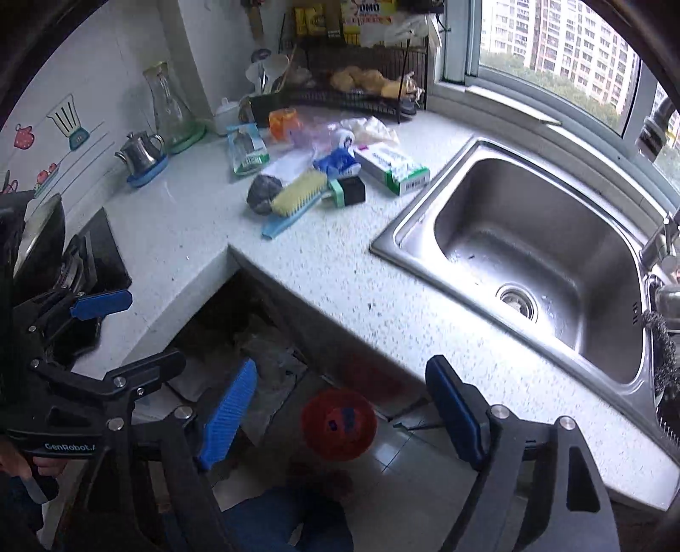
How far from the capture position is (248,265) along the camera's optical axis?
284 mm

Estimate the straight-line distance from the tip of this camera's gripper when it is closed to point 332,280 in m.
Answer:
0.128

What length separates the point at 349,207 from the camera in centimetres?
30.6

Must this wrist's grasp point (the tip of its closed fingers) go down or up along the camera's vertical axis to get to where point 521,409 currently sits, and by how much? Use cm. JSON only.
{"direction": "down", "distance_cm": 6.7}

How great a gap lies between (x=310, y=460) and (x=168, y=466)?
3.140 feet

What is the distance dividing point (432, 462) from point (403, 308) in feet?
2.789

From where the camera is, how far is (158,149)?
443 mm

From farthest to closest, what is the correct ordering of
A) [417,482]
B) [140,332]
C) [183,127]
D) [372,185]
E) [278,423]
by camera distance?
[278,423], [417,482], [183,127], [372,185], [140,332]

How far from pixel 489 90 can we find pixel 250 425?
1.185 meters

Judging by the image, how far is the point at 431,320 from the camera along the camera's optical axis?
0.716ft

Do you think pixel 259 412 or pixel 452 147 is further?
pixel 259 412

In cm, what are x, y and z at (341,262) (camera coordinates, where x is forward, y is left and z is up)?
(26.1, 0.2, 2.7)

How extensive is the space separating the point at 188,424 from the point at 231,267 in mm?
284

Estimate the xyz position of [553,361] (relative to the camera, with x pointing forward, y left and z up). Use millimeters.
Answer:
(179, -202, -70)

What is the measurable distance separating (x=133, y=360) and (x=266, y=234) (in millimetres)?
242

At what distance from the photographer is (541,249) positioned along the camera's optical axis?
448 mm

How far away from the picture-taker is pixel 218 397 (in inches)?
3.10

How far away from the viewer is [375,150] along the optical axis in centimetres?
33.8

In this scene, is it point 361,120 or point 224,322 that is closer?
point 361,120

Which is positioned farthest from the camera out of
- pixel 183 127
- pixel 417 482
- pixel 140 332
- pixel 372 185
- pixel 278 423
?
pixel 278 423

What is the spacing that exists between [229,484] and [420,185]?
117.4cm

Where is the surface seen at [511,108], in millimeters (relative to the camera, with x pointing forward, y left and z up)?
(363, -363, 386)

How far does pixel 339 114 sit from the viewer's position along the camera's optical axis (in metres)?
0.494

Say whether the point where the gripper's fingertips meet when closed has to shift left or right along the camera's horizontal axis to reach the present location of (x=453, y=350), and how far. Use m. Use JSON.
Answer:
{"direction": "right", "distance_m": 0.093}

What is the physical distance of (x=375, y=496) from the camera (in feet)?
2.298

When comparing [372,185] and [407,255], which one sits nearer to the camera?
[407,255]

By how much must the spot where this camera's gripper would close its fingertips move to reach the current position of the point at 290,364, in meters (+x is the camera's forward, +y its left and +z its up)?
(0.684, 0.175, -0.216)
